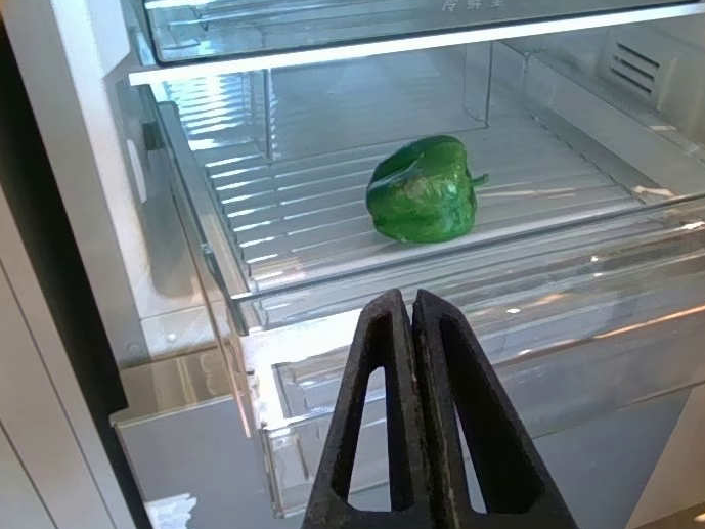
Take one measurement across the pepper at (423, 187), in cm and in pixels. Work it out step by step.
Actual span ≈ 8.3 cm
Endpoints: (373, 173), (475, 203)
Apparent span = sqrt((475 - 373)^2 + (203 - 173)^2) = 106 px
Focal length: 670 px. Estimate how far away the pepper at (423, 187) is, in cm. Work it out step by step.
Distance from the camera = focal length * actual span / apparent span = 670 * 8.3 / 106 = 52.5 cm
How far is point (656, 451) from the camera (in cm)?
84.4
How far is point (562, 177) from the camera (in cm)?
65.5
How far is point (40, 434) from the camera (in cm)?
58.8
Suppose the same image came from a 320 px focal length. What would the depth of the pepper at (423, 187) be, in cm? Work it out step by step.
Distance from the camera = focal length * actual span / apparent span = 320 * 8.3 / 106 = 25.1 cm
